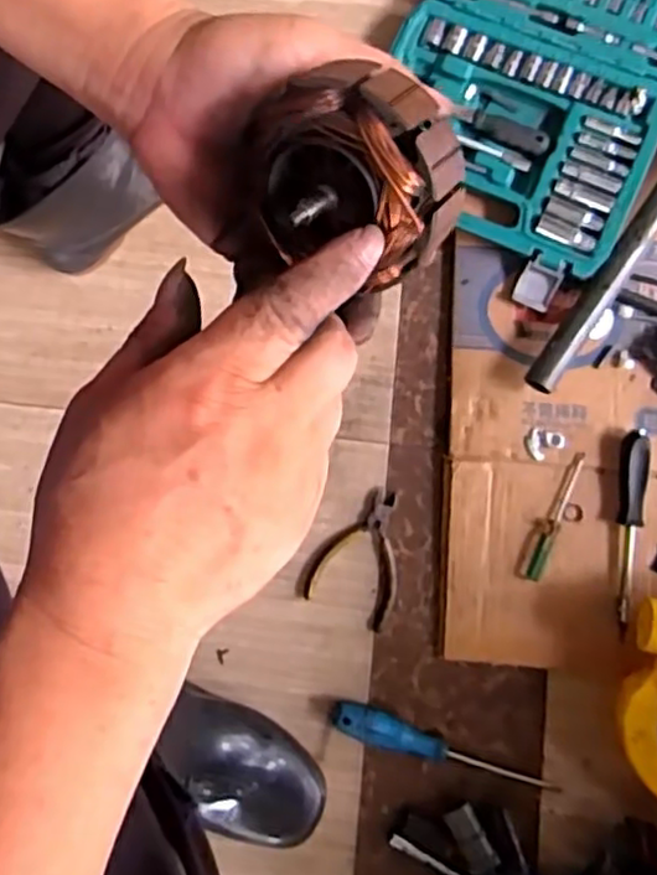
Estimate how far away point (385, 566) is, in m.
0.690
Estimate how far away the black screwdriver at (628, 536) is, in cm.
65.7
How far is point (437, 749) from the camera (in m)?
0.640
